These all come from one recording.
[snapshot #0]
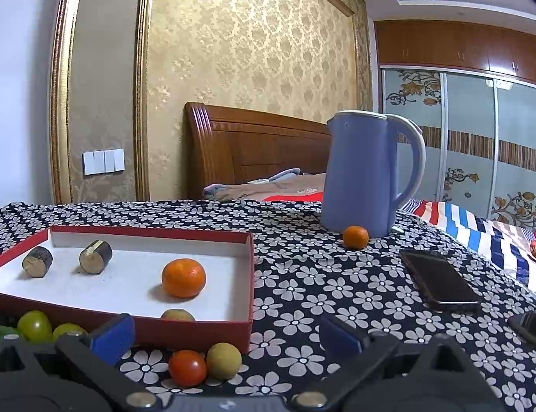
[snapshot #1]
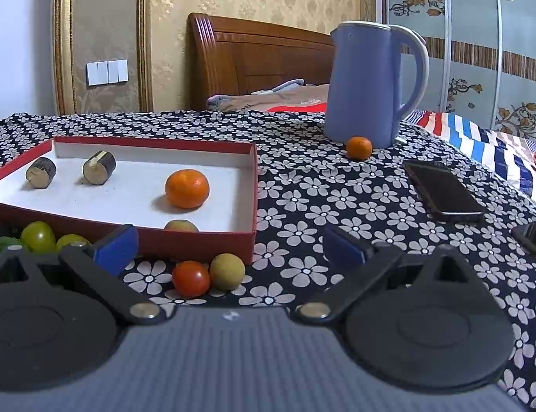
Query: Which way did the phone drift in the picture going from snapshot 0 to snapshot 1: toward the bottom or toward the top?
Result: Toward the top.
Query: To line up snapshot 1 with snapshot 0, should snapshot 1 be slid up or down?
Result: Down.
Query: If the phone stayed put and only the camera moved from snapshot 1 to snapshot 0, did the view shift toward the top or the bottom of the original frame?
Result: The top.
